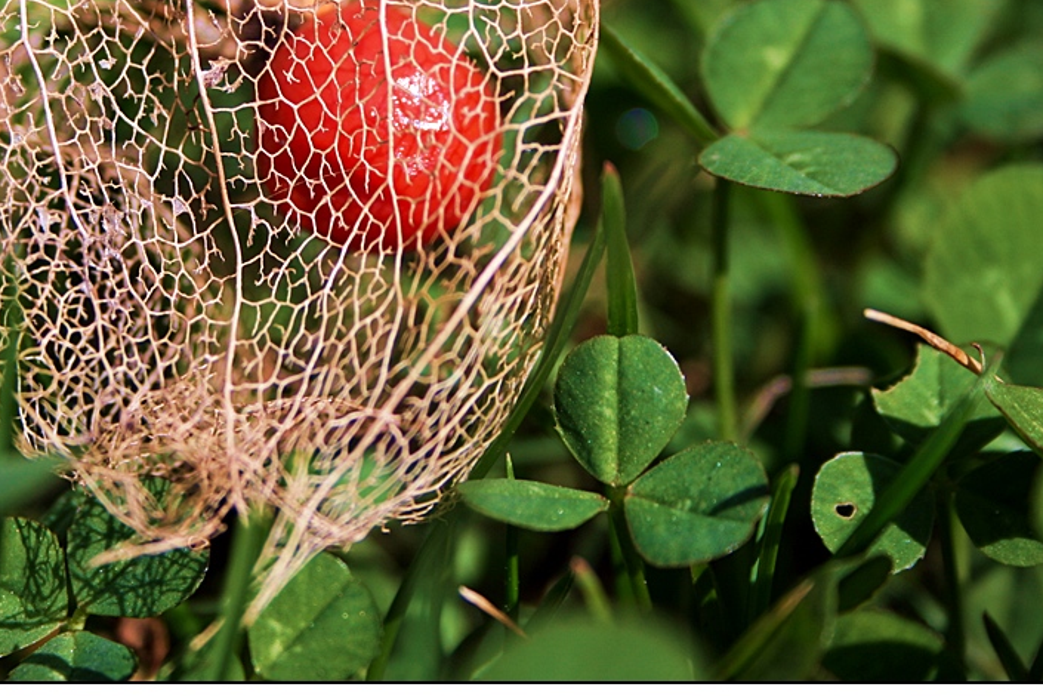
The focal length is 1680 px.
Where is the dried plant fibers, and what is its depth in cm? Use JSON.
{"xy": [178, 166], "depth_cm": 8.8}
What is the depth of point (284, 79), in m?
0.09
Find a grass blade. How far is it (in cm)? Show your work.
Pixel: (548, 354)
Edge pixels: (397, 597), (604, 224)
Span in pixels = √((604 - 397)² + (597 - 224)²) = 427 px
True span ≈ 2.2 cm
Distance = focal length · true span / span in pixels = 1680 · 2.2 / 427 = 8.7 cm
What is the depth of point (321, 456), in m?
0.08
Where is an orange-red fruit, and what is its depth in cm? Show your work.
Pixel: (375, 129)
Edge pixels: (286, 37), (463, 218)
Span in pixels = √((463 - 286)² + (218 - 37)²) = 253 px
True span ≈ 1.3 cm
Distance = focal length · true span / span in pixels = 1680 · 1.3 / 253 = 8.6 cm
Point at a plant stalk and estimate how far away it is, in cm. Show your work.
Pixel: (724, 319)
Edge pixels: (718, 179), (727, 440)
Span in pixels = √((727 - 718)² + (440 - 179)²) = 261 px
True span ≈ 1.5 cm
Distance = focal length · true span / span in pixels = 1680 · 1.5 / 261 = 9.7 cm
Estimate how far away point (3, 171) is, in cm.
8.5
